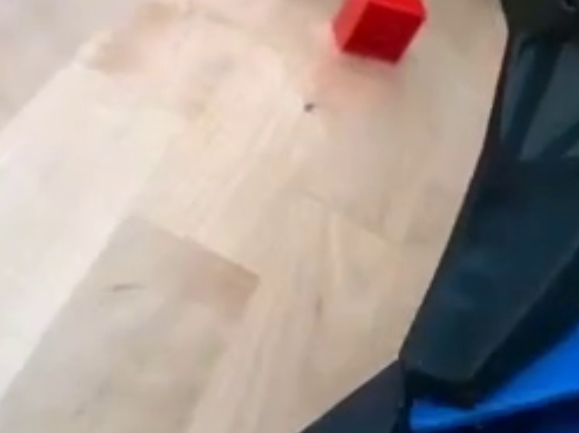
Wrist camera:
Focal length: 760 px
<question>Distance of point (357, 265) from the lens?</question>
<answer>about 29.8 centimetres</answer>
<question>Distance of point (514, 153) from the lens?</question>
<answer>about 11.5 centimetres</answer>
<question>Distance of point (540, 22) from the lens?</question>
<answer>about 12.7 centimetres</answer>
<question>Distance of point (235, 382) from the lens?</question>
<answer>about 25.3 centimetres</answer>
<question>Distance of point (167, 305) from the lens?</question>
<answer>about 26.1 centimetres</answer>
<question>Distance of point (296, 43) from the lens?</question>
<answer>about 36.0 centimetres</answer>
